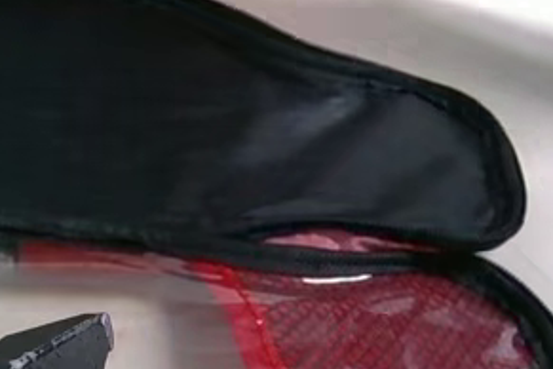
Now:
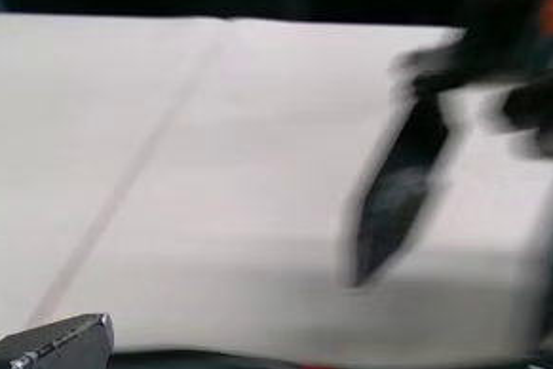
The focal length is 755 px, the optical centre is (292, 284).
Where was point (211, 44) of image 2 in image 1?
out of view
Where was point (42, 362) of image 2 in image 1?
on the gripper
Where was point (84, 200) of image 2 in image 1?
out of view
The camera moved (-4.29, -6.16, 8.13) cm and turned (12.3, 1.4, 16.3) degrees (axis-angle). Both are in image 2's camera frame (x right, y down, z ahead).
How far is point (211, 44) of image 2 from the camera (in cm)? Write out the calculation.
Match in image 1: out of view, so can't triangulate
Estimated depth ≈ 59.0 cm
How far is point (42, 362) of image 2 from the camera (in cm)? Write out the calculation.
Match in image 1: it moves with the camera, so can't triangulate
Estimated depth ≈ 7.8 cm
